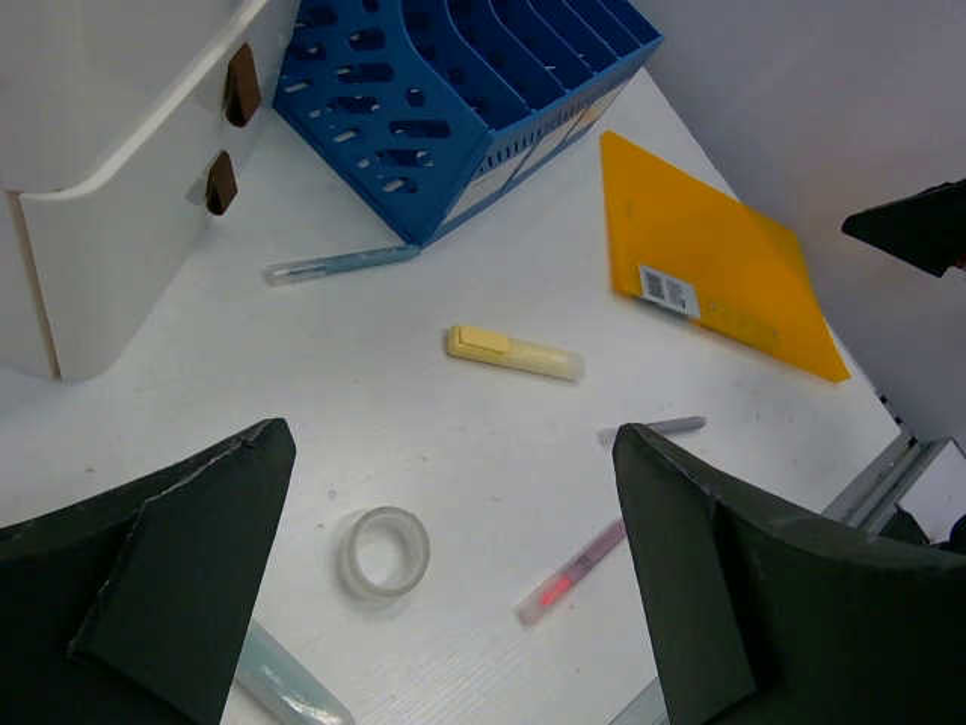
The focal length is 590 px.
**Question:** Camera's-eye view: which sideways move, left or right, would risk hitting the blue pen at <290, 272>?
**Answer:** left

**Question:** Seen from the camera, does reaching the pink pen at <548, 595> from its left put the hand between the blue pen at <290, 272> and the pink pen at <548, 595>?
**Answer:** yes

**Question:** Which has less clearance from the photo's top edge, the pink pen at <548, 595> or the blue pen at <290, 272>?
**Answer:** the blue pen

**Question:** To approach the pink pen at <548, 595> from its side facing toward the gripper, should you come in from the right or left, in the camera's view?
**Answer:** left

